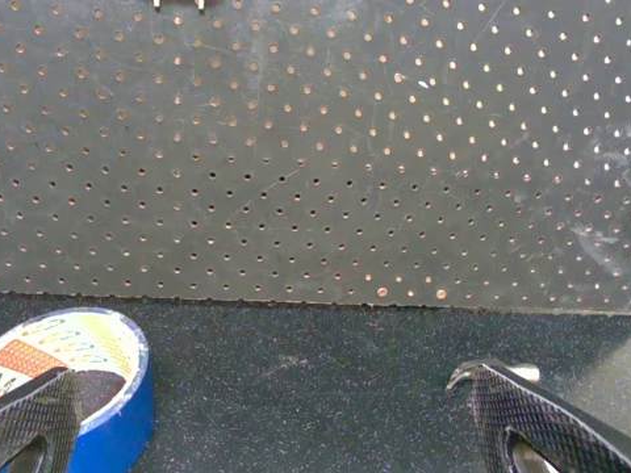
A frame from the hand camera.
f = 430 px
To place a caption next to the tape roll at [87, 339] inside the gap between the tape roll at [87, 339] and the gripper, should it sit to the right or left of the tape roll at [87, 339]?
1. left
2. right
2

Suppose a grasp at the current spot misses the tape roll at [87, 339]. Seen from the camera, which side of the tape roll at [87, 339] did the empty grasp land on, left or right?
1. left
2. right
2

